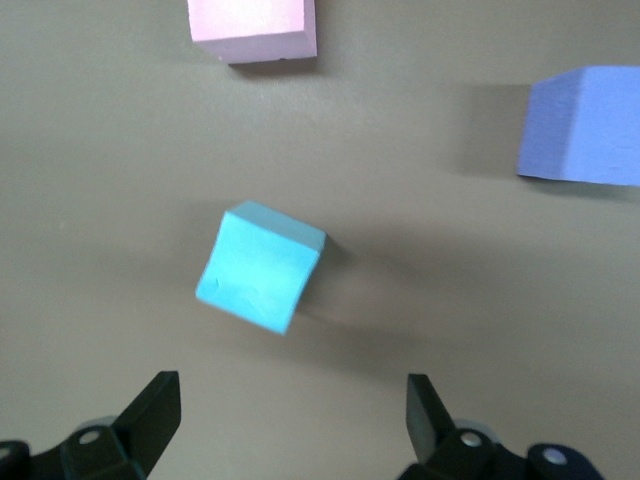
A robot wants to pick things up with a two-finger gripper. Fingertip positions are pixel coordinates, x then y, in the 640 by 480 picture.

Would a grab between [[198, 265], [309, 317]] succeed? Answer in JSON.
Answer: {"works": true}

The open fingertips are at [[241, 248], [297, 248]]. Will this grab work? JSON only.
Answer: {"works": false, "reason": "too_narrow"}

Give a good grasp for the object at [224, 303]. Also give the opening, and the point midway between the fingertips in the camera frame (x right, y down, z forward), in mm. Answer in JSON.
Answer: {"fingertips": [[211, 238], [321, 286]], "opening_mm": 83, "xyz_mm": [-38, 14, 267]}

